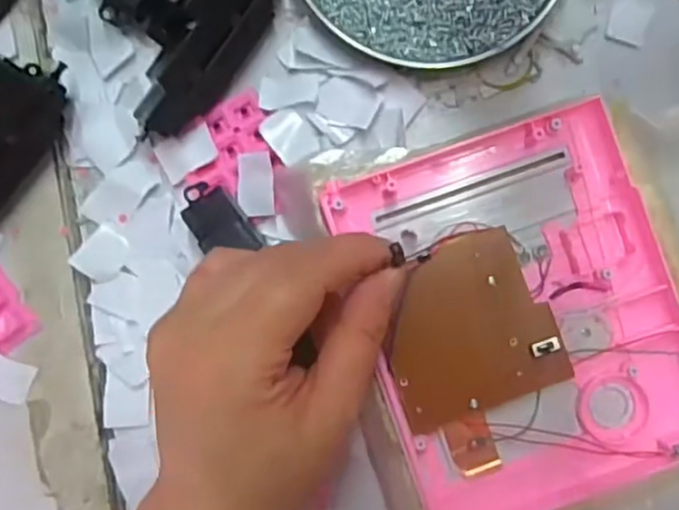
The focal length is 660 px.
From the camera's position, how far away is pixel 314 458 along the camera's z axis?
0.754 feet

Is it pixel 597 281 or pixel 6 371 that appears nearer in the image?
pixel 597 281

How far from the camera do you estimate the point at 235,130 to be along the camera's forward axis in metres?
0.328

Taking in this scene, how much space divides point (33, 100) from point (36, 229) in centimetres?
6.0

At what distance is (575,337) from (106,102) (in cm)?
25.0

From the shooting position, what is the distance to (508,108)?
32.5 cm

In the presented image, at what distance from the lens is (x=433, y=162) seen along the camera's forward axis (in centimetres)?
29.7

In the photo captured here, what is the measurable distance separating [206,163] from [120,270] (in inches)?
2.65

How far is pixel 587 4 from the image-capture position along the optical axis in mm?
325

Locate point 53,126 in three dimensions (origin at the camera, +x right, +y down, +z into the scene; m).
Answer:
(-0.129, -0.059, 0.322)

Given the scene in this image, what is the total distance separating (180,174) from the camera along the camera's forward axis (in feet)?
1.072

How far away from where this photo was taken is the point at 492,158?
29.5 cm

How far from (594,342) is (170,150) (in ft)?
0.712

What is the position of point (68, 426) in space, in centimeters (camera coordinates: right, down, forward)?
(-12.5, 8.0, 32.8)

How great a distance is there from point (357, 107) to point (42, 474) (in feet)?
0.746

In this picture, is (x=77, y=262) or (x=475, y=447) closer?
(x=475, y=447)

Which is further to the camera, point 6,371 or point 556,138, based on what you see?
point 6,371

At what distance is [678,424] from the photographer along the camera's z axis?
27.9 centimetres

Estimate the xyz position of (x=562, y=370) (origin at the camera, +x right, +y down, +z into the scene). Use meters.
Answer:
(0.098, 0.050, 0.279)

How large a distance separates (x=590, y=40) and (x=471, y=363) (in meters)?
0.176

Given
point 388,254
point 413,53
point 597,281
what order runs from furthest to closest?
point 413,53 → point 597,281 → point 388,254

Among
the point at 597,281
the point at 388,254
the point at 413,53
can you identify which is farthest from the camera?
the point at 413,53

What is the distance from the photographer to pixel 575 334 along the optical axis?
0.289 metres
